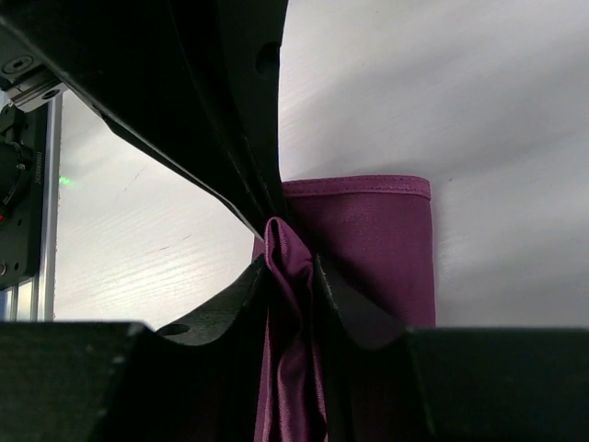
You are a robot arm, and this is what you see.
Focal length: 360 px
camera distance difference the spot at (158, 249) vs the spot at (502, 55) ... 3.0 inches
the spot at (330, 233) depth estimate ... 6.0 inches
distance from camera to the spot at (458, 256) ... 5.9 inches
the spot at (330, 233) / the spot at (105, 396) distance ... 5.0 inches
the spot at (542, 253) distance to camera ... 5.4 inches
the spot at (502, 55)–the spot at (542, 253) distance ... 3.6 inches
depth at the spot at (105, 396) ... 1.2 inches
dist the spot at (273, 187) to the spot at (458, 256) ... 3.3 inches
